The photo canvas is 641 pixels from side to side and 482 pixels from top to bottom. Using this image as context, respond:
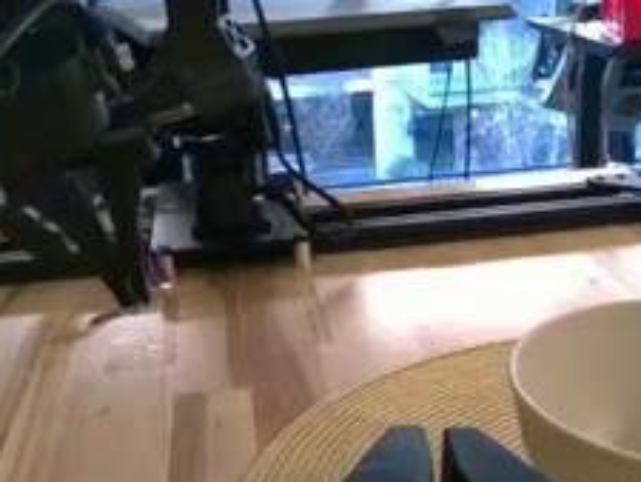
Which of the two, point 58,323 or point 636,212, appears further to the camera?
point 636,212

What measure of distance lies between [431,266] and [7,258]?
33.1cm

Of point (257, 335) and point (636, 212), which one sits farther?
point (636, 212)

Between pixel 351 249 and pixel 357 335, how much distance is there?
6.60 inches

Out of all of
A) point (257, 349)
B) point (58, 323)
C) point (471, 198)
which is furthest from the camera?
point (471, 198)

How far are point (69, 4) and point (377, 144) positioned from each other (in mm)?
2674

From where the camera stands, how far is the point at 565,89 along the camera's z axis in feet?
9.088

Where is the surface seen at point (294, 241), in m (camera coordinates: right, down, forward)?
(-0.019, 0.001, 0.726)

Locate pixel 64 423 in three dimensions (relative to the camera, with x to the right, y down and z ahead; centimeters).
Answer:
(-13.9, 10.0, 50.4)

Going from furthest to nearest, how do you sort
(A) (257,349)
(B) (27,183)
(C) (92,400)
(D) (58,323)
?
(D) (58,323) → (A) (257,349) → (C) (92,400) → (B) (27,183)

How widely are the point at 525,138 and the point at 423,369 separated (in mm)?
2715

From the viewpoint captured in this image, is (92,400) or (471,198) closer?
(92,400)

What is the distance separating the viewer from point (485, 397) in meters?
0.493

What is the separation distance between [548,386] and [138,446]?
0.213 m

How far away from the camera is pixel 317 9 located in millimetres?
1193

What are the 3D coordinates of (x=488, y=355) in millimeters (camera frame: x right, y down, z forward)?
(100, 68, 543)

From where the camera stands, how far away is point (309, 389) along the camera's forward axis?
0.521 m

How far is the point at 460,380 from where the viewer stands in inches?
20.38

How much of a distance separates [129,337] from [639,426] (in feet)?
1.101

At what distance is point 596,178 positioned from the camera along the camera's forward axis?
0.841 m

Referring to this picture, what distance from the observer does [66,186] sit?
42.9 centimetres

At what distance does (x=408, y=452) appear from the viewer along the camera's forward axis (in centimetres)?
9.6

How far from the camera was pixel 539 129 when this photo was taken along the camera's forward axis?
3131 mm
